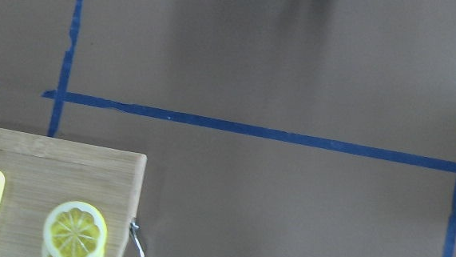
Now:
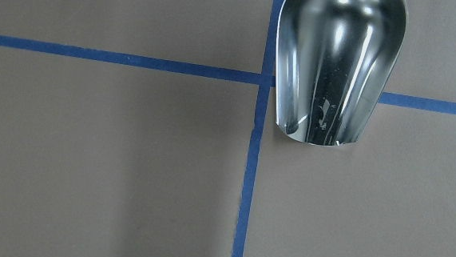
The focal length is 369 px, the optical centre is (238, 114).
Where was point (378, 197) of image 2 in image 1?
out of view
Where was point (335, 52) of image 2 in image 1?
out of view
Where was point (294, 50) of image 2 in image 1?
out of view
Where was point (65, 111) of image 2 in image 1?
[270, 190]
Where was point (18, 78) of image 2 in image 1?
[224, 156]
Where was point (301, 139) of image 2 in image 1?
out of view
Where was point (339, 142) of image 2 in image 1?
out of view
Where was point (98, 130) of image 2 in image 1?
[302, 209]
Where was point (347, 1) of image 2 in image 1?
out of view
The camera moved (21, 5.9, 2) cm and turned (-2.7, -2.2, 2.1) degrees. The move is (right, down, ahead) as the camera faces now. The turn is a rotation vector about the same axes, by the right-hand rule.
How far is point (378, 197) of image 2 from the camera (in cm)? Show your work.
In image 1: out of view, so can't triangulate
Depth by eye: about 32.5 cm
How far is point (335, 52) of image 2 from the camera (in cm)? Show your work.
In image 1: out of view, so can't triangulate
Depth by eye: about 29.5 cm
